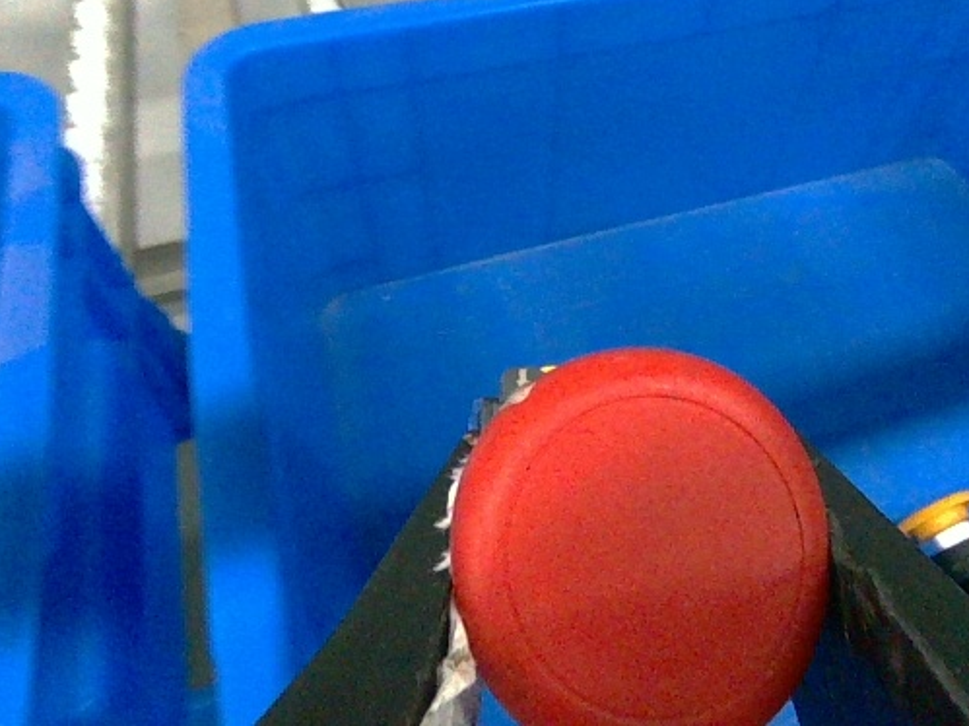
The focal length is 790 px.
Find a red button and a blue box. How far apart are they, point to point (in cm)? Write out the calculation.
Red button: pixel (641, 532), depth ≈ 7.1 cm
Blue box: pixel (900, 129), depth ≈ 45.7 cm
Difference in the image plane ≈ 22.5 cm
Depth difference = 45.7 − 7.1 = 38.6 cm
Straight-line distance = √(difference in the image plane² + depth difference²) = √(22.5² + 38.6²) = 44.7 cm
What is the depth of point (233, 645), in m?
0.16
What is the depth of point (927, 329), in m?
0.42
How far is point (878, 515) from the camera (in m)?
0.08
